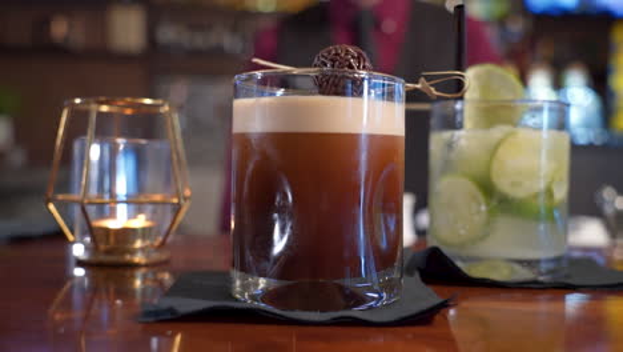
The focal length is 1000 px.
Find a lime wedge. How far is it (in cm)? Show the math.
Pixel: (531, 164)
Edges: (491, 172), (567, 156)
Apparent size = √((567 - 491)² + (172 - 156)²) = 78 px
Physical size ≈ 4.4 cm
Depth = focal length × physical size / apparent size = 1000 × 4.4 / 78 = 56.4 cm
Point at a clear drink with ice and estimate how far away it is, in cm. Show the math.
Pixel: (499, 187)
Edges: (490, 102), (511, 279)
Apparent size = √((511 - 490)² + (279 - 102)²) = 178 px
Physical size ≈ 10.3 cm
Depth = focal length × physical size / apparent size = 1000 × 10.3 / 178 = 57.9 cm
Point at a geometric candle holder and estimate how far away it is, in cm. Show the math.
Pixel: (119, 179)
Edges: (117, 99), (120, 264)
Apparent size = √((120 - 117)² + (264 - 99)²) = 165 px
Physical size ≈ 10.7 cm
Depth = focal length × physical size / apparent size = 1000 × 10.7 / 165 = 64.8 cm
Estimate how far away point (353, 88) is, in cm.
48.8
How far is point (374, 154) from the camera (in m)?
0.497
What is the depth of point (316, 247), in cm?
48.8
